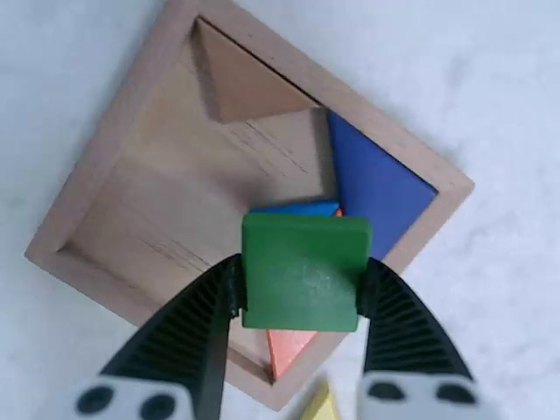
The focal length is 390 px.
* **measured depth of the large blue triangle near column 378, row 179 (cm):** 14
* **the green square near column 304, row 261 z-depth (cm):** 12
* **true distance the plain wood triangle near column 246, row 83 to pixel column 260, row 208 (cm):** 5
